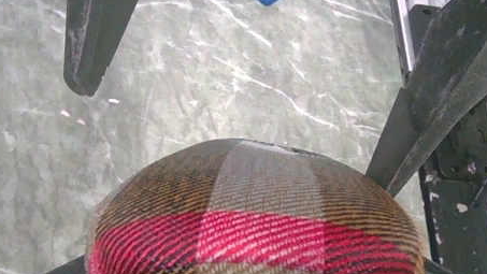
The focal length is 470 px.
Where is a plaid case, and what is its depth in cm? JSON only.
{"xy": [254, 263], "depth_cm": 6.4}
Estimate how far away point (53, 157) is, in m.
0.364
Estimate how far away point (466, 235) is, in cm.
43.6
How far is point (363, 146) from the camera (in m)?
0.442
